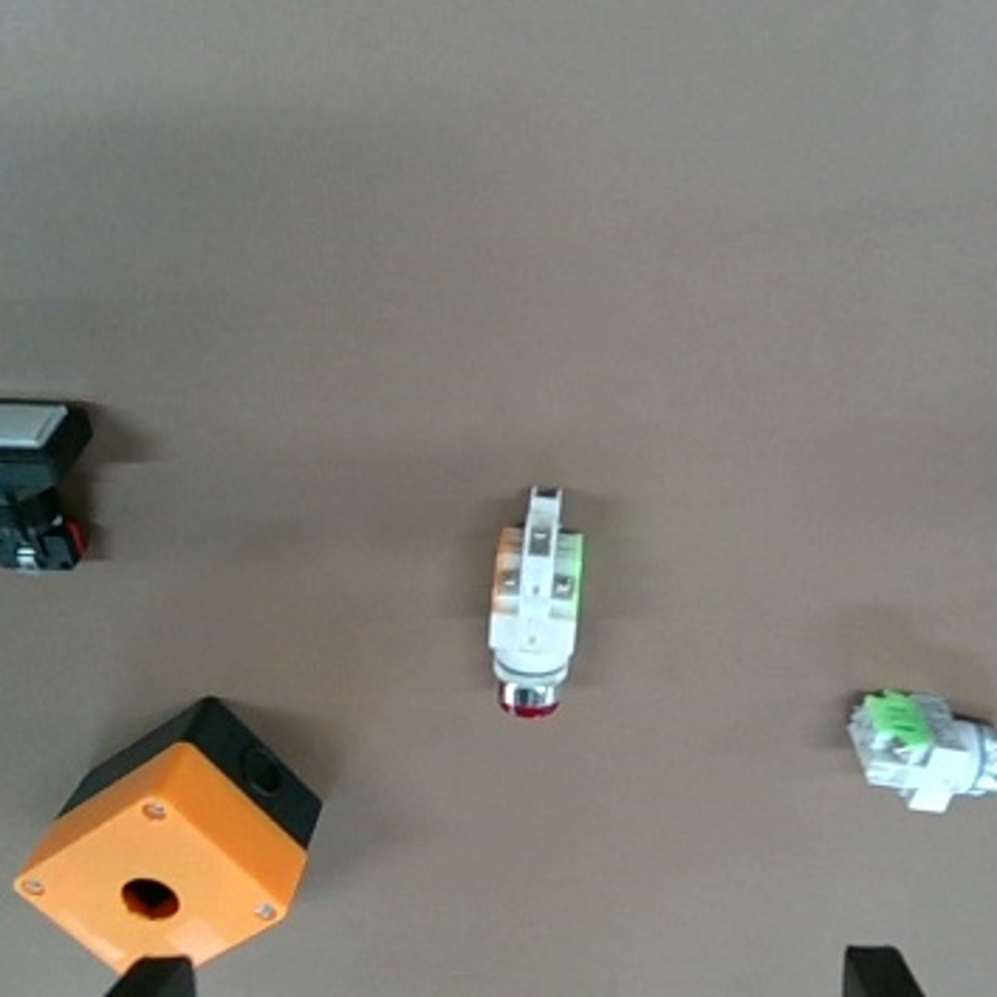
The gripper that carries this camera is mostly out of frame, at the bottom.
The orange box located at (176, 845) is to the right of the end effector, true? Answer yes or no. No.
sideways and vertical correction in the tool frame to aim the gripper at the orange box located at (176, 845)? 0.143 m left, 0.061 m down.
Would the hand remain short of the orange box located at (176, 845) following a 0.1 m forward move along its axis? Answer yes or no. Yes.
